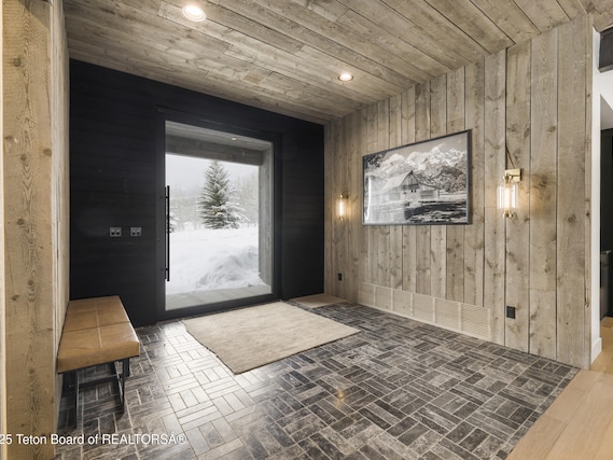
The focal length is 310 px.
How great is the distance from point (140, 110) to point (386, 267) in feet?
13.0

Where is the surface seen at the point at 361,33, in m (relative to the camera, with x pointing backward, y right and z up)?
(-3.01, 0.54, 1.92)

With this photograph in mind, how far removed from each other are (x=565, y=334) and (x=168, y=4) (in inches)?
182

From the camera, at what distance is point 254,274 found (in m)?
5.28

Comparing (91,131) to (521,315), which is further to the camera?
(91,131)

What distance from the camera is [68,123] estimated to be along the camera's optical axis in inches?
138

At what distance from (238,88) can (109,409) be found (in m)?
3.84

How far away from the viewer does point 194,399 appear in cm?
238

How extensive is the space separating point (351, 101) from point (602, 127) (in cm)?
349

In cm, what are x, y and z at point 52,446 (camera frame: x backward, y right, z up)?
(-183, -145, -123)

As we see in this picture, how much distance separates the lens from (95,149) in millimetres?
3742

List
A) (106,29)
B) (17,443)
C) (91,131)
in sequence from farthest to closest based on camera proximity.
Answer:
(91,131) > (106,29) > (17,443)

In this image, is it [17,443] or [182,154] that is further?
[182,154]

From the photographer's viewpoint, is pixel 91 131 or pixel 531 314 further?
pixel 91 131

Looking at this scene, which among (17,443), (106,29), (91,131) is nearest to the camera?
(17,443)

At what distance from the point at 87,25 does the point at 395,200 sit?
3940mm

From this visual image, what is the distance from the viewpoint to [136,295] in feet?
13.1

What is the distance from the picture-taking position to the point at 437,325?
12.8ft

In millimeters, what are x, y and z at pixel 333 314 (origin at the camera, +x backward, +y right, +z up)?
(-4523, 403, -1229)

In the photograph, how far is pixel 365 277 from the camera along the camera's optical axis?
4.99 m

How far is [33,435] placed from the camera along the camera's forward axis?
71.2 inches

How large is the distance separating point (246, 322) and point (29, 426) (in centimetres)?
244

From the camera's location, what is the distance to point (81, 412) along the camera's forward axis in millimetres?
2254
